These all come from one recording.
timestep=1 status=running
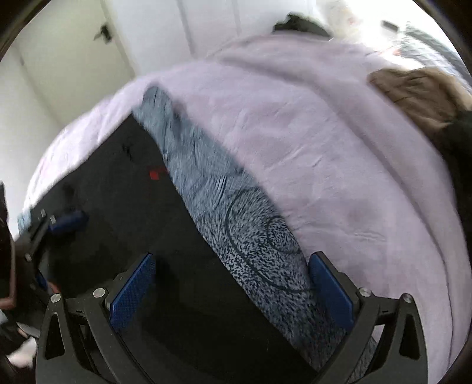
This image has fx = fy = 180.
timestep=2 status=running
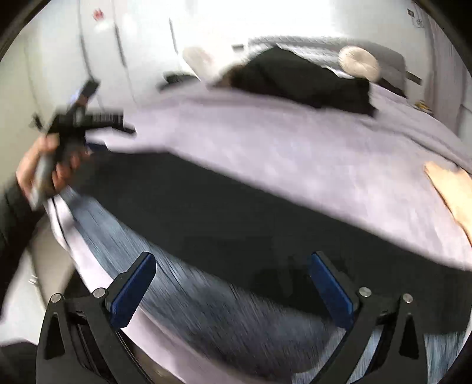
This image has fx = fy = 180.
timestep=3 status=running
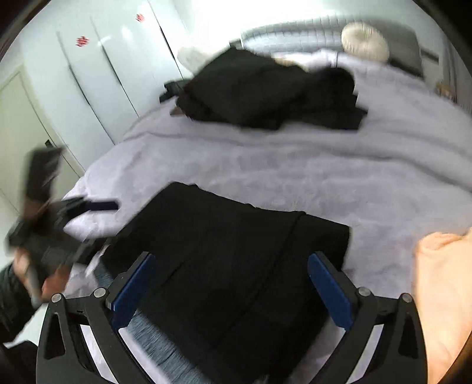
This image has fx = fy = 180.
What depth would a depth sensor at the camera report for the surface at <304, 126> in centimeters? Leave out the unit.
32.4

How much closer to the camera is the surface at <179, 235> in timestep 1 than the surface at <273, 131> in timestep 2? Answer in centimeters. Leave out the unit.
21.0

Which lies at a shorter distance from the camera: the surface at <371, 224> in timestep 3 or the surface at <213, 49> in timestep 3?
surface at <371, 224> in timestep 3

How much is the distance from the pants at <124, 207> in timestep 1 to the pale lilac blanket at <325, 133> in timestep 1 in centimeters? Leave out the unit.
20.7

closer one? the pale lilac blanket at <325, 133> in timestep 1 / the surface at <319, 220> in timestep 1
surface at <319, 220> in timestep 1

